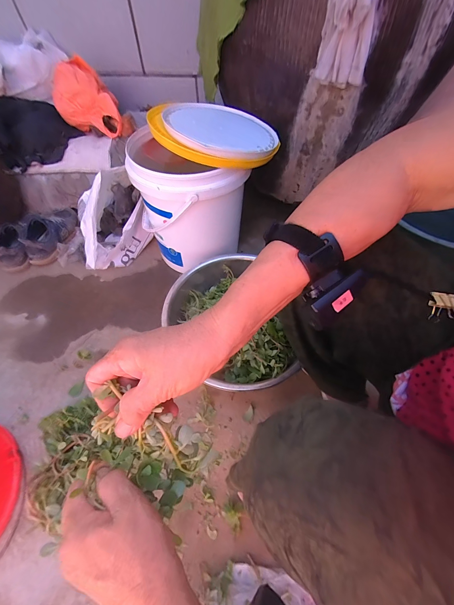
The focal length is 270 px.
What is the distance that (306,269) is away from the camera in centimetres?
23.5

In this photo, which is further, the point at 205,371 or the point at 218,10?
the point at 218,10

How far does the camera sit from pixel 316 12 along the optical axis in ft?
1.619

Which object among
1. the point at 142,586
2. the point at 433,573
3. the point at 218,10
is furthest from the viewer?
the point at 218,10

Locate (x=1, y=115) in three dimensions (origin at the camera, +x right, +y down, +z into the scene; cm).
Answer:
(-74.7, -62.1, 89.0)

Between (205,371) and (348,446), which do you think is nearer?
(348,446)

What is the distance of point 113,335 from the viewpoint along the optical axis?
729 mm

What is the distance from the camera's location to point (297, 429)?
0.559 ft

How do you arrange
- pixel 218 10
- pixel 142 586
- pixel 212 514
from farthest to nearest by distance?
pixel 218 10 → pixel 212 514 → pixel 142 586

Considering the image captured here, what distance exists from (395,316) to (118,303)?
689 mm

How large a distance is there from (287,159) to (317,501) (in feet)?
2.786

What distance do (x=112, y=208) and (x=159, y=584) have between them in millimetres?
808

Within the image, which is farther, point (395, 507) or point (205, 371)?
point (205, 371)

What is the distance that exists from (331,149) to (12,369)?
1.010 m

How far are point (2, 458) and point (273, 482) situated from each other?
0.654 m

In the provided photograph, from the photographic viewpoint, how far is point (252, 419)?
0.607 m

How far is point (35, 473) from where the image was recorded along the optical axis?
499 mm

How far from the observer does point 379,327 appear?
0.325 meters

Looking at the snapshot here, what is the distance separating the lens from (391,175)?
0.748 feet

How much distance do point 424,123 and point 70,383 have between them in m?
0.774

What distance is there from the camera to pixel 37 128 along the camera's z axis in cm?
93.2

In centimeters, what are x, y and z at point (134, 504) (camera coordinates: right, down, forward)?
(-7.3, 16.0, 21.3)

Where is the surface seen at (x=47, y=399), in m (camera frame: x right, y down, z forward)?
(-0.419, 0.227, 0.628)
